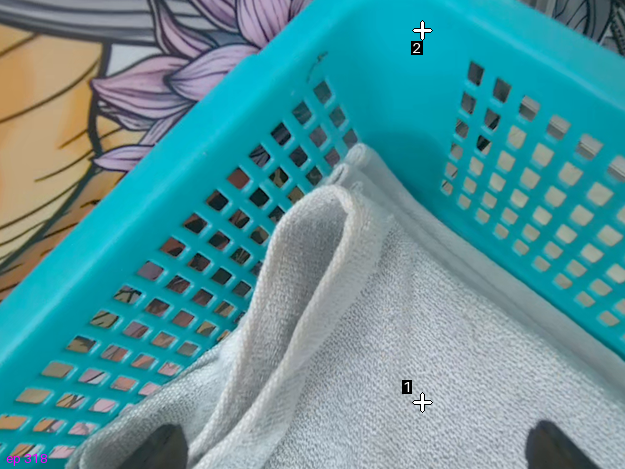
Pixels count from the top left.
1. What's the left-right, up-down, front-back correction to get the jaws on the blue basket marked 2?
right 2.4 centimeters; up 7.4 centimeters; forward 9.5 centimeters
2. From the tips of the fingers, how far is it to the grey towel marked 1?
about 9.5 centimeters
